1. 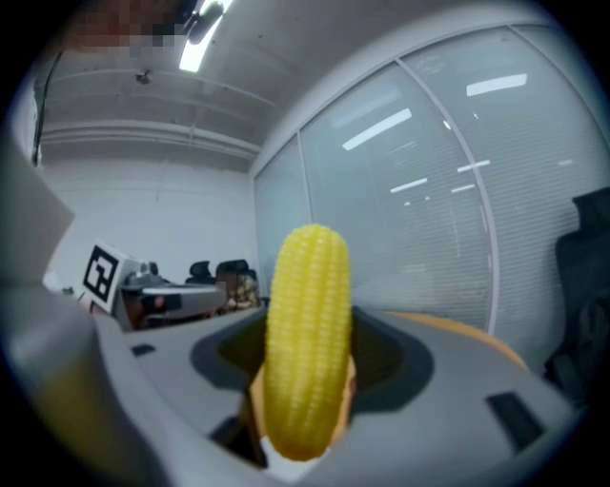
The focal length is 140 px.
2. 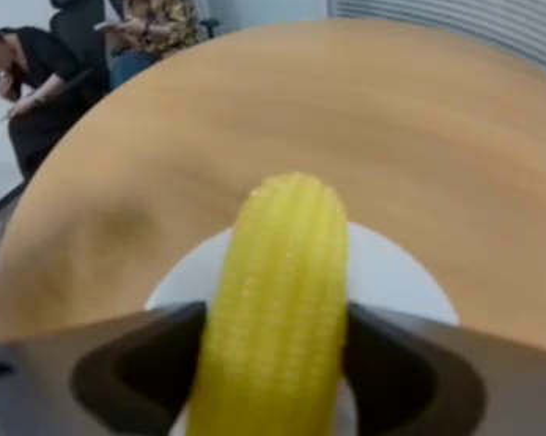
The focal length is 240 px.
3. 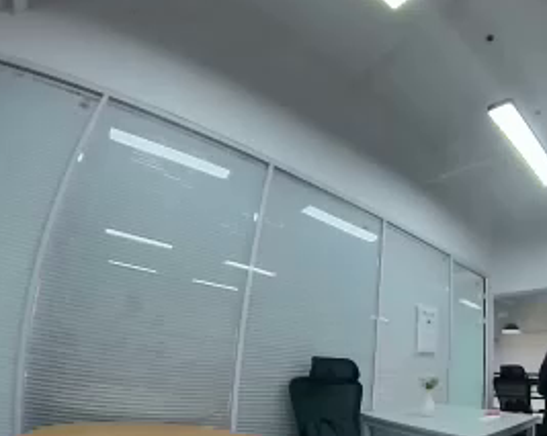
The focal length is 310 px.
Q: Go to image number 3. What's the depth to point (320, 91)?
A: That's 9.0 feet.
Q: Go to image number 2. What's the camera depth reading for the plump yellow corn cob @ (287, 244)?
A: Maybe 0.3 feet.
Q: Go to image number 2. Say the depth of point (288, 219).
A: 0.3 feet or so.
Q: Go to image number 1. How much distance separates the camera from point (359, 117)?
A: Looks like 2.7 feet.
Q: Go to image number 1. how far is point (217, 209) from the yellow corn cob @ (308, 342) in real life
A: It's about 7.3 feet.
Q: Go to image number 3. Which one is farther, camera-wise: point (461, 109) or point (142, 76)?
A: Point (461, 109), it's more distant.
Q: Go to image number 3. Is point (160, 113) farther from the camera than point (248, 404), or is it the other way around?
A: Looks like point (160, 113).
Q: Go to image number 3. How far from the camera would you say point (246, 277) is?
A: Close to 6.3 feet.
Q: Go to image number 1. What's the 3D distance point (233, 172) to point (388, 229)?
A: About 7.9 feet.
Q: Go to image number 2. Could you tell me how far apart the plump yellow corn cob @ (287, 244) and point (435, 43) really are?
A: I'd say 1.9 feet.
